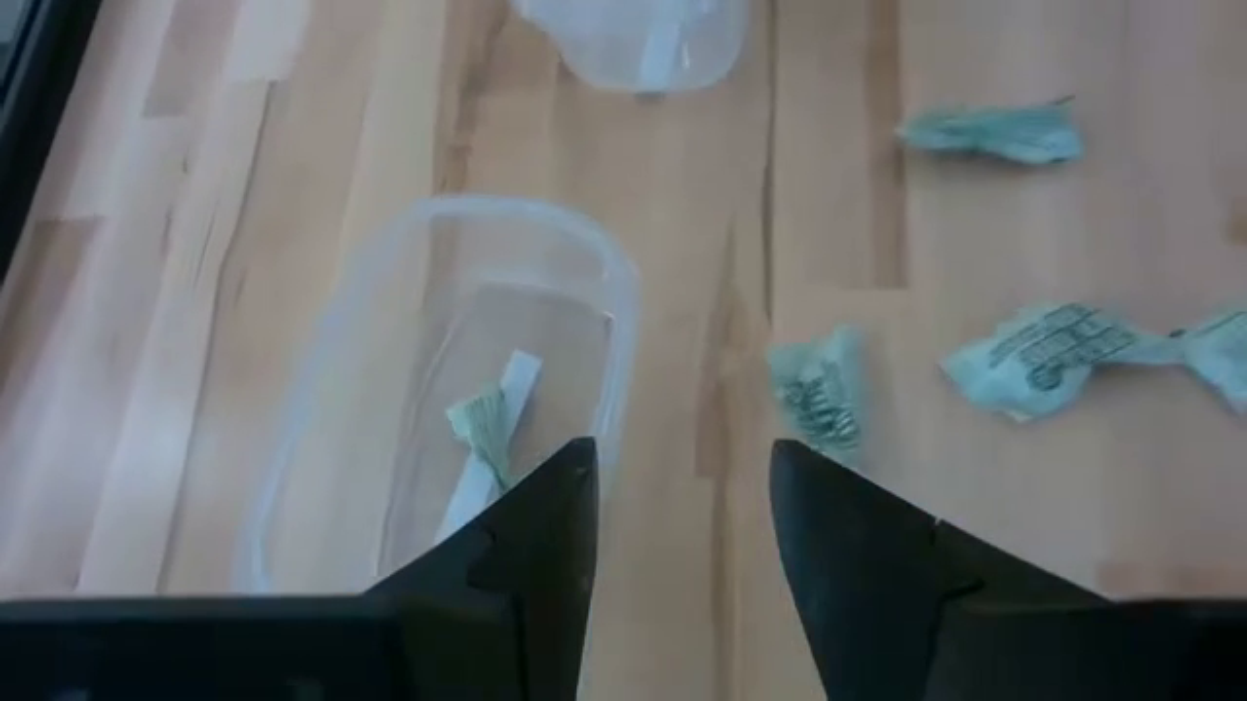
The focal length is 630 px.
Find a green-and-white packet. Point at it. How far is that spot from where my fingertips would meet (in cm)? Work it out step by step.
Where the fingertips would meet: at (687, 468), depth ≈ 11.0 cm
Green-and-white packet: at (815, 368), depth ≈ 19.5 cm
Forward = object depth - fingertip depth = 19.5 - 11.0 = 8.5 cm
Right of the fingertips ≈ 4.7 cm
Down from the fingertips ≈ -1.6 cm
Distance = √(forward² + right² + down²) = √(8.5² + 4.7² + (-1.6)²) = 9.8 cm
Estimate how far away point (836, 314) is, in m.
0.20
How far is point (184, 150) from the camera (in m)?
0.29
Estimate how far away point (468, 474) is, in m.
0.22
